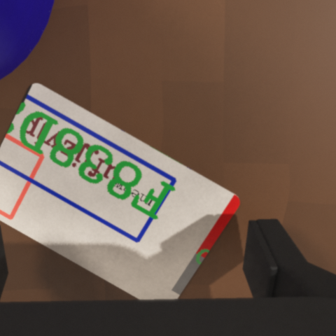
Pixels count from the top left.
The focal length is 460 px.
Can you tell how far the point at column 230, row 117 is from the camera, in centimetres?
16.2 centimetres
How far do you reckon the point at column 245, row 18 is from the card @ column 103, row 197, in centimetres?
7.9 centimetres
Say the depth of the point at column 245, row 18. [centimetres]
15.5 centimetres
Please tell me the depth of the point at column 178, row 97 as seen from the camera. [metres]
0.161 metres
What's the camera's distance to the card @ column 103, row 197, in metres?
0.169 metres
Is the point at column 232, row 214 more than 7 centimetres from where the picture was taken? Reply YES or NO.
YES
